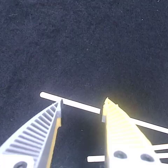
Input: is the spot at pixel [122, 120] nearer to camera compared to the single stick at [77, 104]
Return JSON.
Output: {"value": true}
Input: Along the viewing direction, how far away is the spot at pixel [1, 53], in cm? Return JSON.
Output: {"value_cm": 15.8}
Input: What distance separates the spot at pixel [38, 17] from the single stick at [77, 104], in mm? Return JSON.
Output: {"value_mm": 101}
